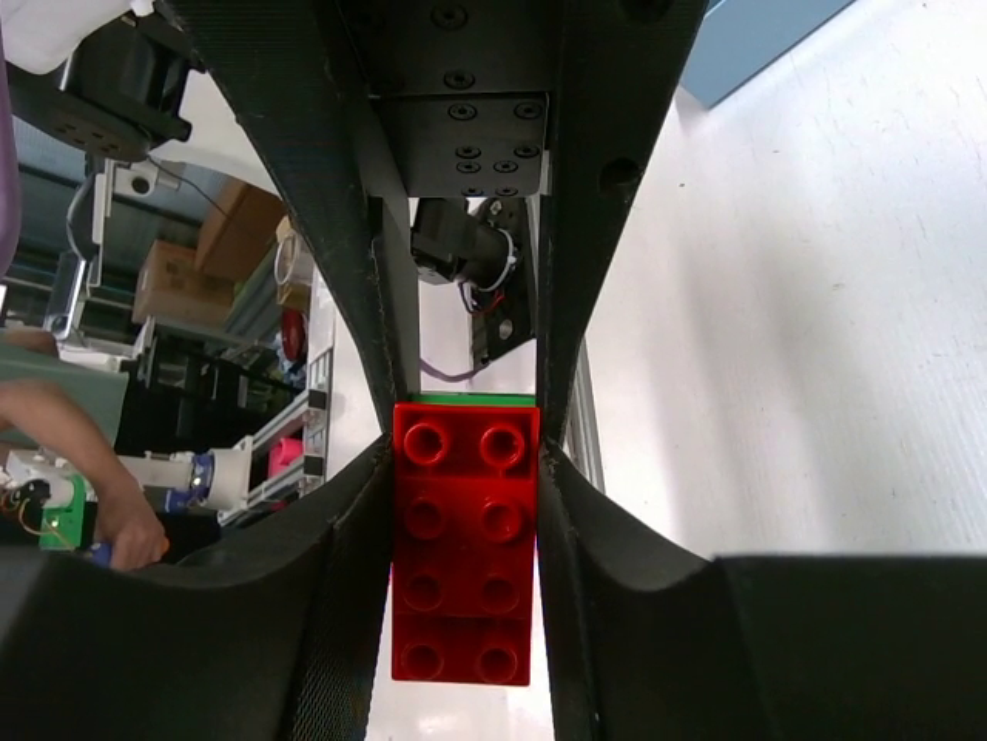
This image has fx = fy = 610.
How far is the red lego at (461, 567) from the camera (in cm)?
13.8
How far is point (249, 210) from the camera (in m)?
3.950
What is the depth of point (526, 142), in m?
0.148
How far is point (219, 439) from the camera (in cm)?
222.9
